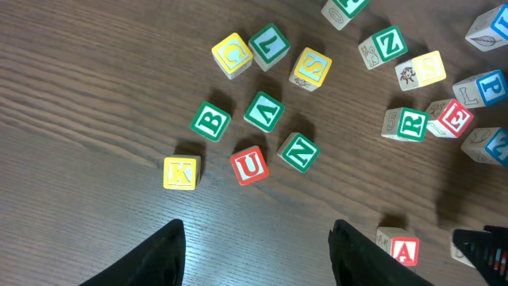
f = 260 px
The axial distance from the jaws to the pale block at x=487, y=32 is 221 millimetres.
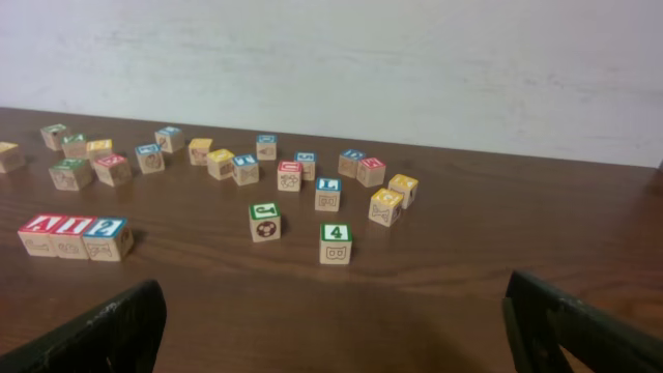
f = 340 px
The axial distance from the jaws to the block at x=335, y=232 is 217 millimetres.
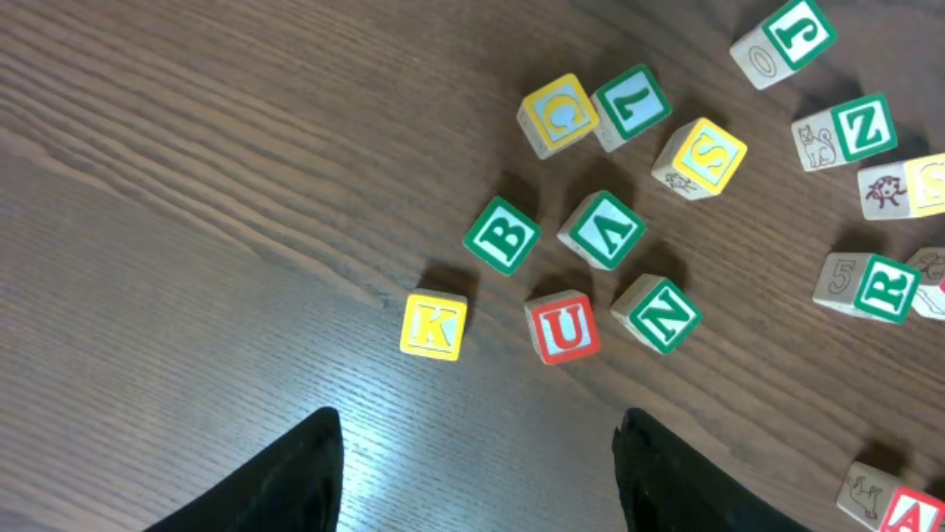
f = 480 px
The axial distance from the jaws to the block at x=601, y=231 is 154 millimetres.
